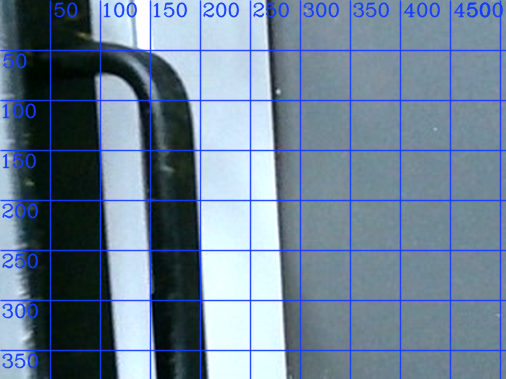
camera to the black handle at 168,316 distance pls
16.9 centimeters

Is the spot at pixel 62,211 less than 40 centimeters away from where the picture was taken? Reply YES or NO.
YES

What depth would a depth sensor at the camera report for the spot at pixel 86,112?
18.2 centimeters

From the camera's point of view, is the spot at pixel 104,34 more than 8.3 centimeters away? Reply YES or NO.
YES

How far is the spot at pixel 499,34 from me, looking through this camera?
28.7 centimeters

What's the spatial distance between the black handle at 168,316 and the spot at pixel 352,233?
15.9 centimeters

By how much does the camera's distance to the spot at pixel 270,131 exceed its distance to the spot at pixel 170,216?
14.6 centimeters

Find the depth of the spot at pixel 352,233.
31.5 centimeters

